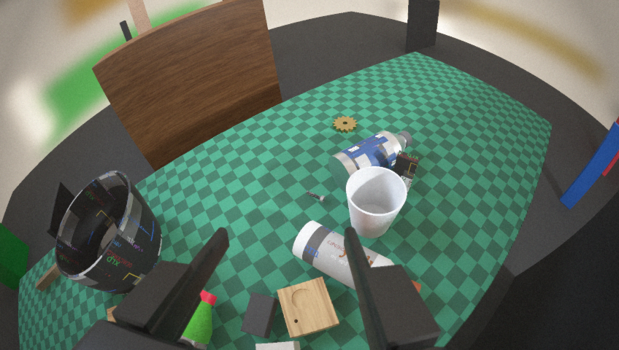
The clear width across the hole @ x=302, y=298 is 26mm.
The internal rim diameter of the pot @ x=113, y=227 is 197mm.
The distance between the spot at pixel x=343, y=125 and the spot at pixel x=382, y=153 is 157mm.
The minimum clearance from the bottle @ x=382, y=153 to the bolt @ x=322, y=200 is 31mm.
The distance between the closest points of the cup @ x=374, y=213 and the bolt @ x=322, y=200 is 48mm.
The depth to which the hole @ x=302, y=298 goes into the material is 3mm.
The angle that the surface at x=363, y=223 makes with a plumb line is 7°.
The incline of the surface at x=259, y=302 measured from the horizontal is 0°.
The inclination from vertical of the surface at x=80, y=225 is 6°.
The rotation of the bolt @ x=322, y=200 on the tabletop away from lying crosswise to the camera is 32°.
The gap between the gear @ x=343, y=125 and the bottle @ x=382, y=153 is 73mm.
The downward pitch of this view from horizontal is 48°.
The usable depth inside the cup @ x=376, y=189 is 73mm.
